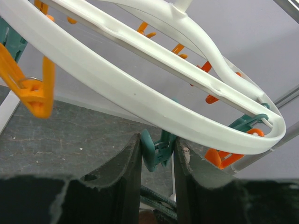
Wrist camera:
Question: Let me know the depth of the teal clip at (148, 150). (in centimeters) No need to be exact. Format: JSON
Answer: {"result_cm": 13}

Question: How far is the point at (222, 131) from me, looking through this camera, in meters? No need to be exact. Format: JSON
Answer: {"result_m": 0.11}

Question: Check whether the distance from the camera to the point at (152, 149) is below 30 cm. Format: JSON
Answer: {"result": true}

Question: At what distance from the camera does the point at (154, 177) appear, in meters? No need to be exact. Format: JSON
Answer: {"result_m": 0.64}

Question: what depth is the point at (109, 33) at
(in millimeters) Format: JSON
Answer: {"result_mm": 155}

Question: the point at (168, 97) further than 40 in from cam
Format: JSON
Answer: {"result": false}

